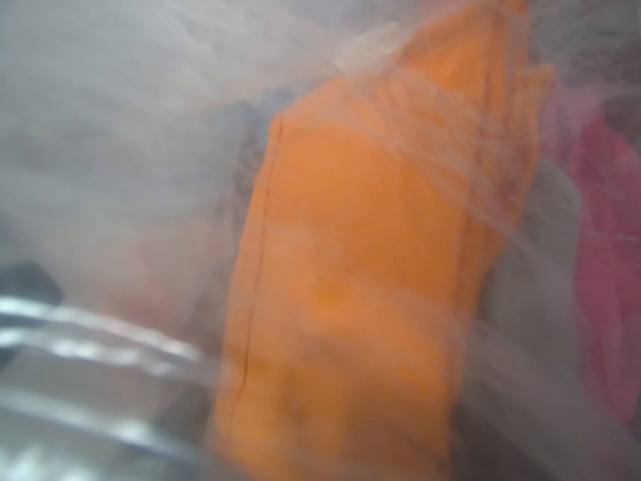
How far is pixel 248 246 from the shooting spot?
0.406ft

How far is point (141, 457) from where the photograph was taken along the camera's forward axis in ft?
0.205

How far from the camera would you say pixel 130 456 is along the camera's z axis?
0.148m

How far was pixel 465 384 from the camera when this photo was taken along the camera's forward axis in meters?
0.095
